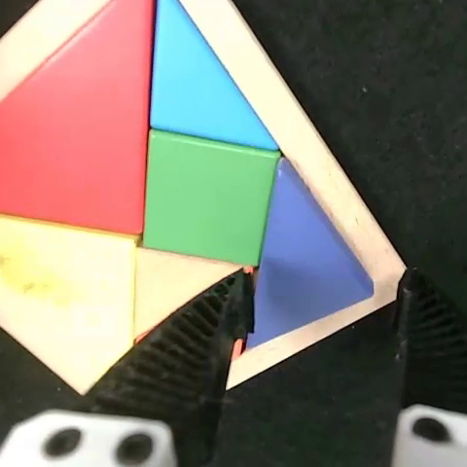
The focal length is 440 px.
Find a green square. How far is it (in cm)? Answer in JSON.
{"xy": [208, 196], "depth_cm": 13.2}
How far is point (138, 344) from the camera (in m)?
0.098
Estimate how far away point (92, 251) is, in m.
0.139
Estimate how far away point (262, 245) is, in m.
0.138
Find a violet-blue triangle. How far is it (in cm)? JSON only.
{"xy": [302, 259], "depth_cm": 13.8}
